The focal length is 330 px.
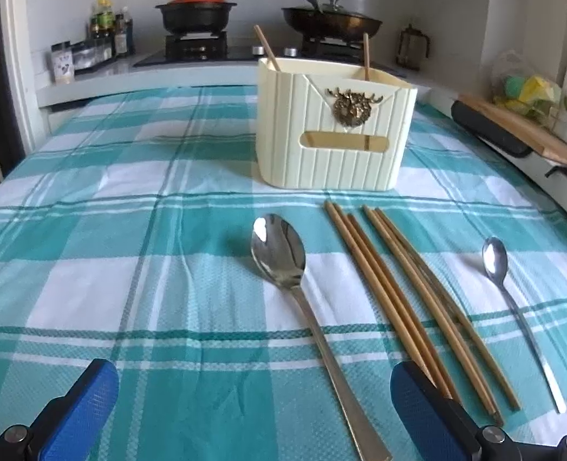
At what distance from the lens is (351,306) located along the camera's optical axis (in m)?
0.227

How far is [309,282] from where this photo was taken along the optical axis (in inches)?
9.63

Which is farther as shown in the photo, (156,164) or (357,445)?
(156,164)

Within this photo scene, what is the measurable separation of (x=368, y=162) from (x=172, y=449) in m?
0.319

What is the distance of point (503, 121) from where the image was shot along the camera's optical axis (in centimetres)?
55.6

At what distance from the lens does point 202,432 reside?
14.5 cm

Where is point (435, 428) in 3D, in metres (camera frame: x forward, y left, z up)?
(0.074, -0.044, -0.053)

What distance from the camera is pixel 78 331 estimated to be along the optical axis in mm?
185

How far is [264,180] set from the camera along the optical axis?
366mm

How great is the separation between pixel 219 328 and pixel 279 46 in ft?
4.140

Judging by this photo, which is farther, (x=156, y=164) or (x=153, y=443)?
(x=156, y=164)

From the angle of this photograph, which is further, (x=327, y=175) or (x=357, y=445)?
(x=327, y=175)

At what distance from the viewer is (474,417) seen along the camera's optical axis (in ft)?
0.520

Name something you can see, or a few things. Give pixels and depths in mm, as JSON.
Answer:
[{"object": "smaller all-steel spoon", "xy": [517, 310], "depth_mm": 239}, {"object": "cream ribbed plastic utensil caddy", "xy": [333, 126], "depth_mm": 320}, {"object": "teal-and-white checked cloth", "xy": [147, 289], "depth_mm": 223}, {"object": "gold-handled steel spoon", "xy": [309, 321], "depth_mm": 212}]

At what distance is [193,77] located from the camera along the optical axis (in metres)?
0.705

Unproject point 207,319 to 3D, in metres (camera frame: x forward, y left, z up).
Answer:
(0.208, 0.049, -0.057)

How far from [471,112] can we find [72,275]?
780mm

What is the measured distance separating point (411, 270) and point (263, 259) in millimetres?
122
